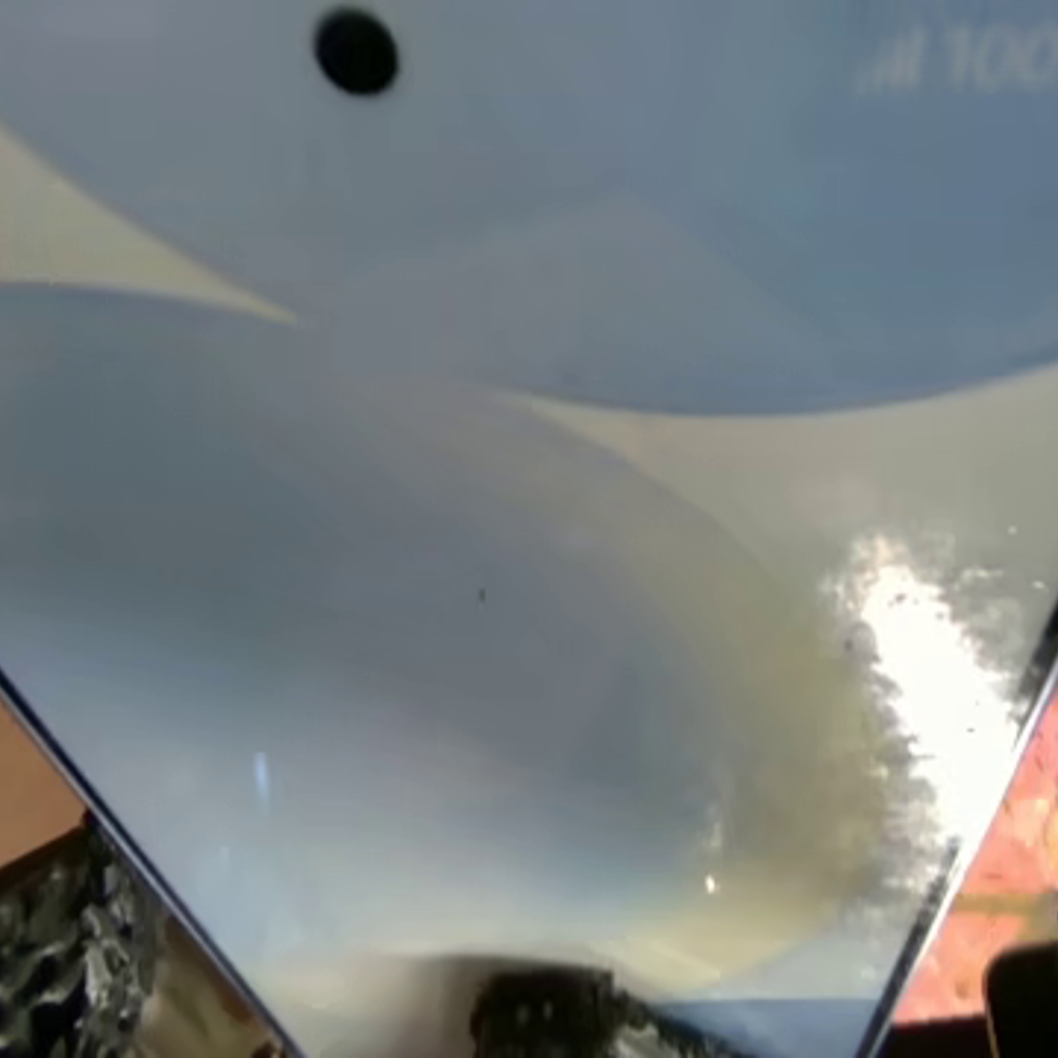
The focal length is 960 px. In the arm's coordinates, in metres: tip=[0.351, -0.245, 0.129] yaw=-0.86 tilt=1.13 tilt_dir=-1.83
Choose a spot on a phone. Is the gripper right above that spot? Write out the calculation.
Phone: pixel (486, 401)
Where the gripper would land: (618, 868)
Offset right in the image ≈ 0.018 m (measured parallel to the ground, though from here the point appears left of the landing spot)
Offset up in the image ≈ 0.047 m
Image right, in the arm's axes = (cos(yaw), sin(yaw)) = (cos(-0.86), sin(-0.86)) = (0.652, -0.758)
Image up, in the arm's axes = (-sin(yaw), cos(yaw)) = (0.758, 0.652)
Move = offset right · image right + offset up · image up = 0.018 · (0.652, -0.758) + 0.047 · (0.758, 0.652) = (0.047, 0.017) m
Target = tip + move = (0.351, -0.245) + (0.047, 0.017) = (0.398, -0.228) m
Distance to move = √(0.047² + 0.017²) = 0.050 m
Lined up (within 0.02 m)? 0.050 ≥ 0.02, so no
